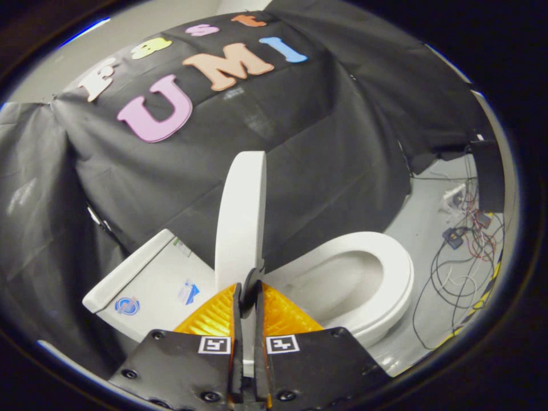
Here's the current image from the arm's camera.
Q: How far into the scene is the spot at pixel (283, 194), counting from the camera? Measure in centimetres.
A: 73.4
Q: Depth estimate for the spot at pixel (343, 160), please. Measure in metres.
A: 0.799
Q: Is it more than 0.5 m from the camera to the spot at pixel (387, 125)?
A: yes
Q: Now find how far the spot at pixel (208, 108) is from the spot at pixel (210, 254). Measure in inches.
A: 26.1
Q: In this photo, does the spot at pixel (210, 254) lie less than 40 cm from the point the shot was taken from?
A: no
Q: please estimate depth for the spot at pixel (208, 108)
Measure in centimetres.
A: 60.6
